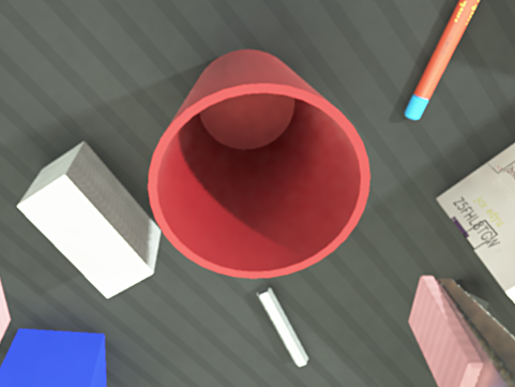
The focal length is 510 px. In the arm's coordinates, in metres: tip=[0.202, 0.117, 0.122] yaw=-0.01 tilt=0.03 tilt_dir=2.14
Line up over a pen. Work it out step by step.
Pen: pixel (467, 4)
Where the gripper would land: (214, 76)
Error right in the picture ≈ 0.113 m
Error up in the picture ≈ 0.026 m
Picture right, in the arm's axes = (cos(yaw), sin(yaw)) = (cos(-0.01), sin(-0.01)) = (1.000, -0.010)
Picture up, in the arm's axes = (-sin(yaw), cos(yaw)) = (0.010, 1.000)
Move = error right · picture right + error up · picture up = 0.113 · (1.000, -0.010) + 0.026 · (0.010, 1.000) = (0.113, 0.025) m
Goal = tip + move = (0.202, 0.117) + (0.113, 0.025) = (0.315, 0.142) m
Distance to move = √(0.113² + 0.025²) = 0.116 m
Lined up before the move (within 0.02 m)? 0.116 ≥ 0.02, so no
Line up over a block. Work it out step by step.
Block: pixel (93, 220)
Where the gripper would land: (214, 76)
Error right in the picture ≈ -0.058 m
Error up in the picture ≈ -0.069 m
Picture right, in the arm's axes = (cos(yaw), sin(yaw)) = (cos(-0.01), sin(-0.01)) = (1.000, -0.010)
Picture up, in the arm's axes = (-sin(yaw), cos(yaw)) = (0.010, 1.000)
Move = error right · picture right + error up · picture up = -0.058 · (1.000, -0.010) + (-0.069) · (0.010, 1.000) = (-0.059, -0.068) m
Goal = tip + move = (0.202, 0.117) + (-0.059, -0.068) = (0.143, 0.049) m
Distance to move = √((-0.059)² + (-0.068)²) = 0.090 m
Lined up before the move (within 0.02 m)? 0.090 ≥ 0.02, so no
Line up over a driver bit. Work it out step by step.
Driver bit: pixel (282, 325)
Where the gripper would land: (214, 76)
Error right in the picture ≈ 0.043 m
Error up in the picture ≈ -0.166 m
Picture right, in the arm's axes = (cos(yaw), sin(yaw)) = (cos(-0.01), sin(-0.01)) = (1.000, -0.010)
Picture up, in the arm's axes = (-sin(yaw), cos(yaw)) = (0.010, 1.000)
Move = error right · picture right + error up · picture up = 0.043 · (1.000, -0.010) + (-0.166) · (0.010, 1.000) = (0.041, -0.166) m
Goal = tip + move = (0.202, 0.117) + (0.041, -0.166) = (0.243, -0.049) m
Distance to move = √(0.041² + (-0.166)²) = 0.171 m
Lined up before the move (within 0.02 m)? 0.171 ≥ 0.02, so no
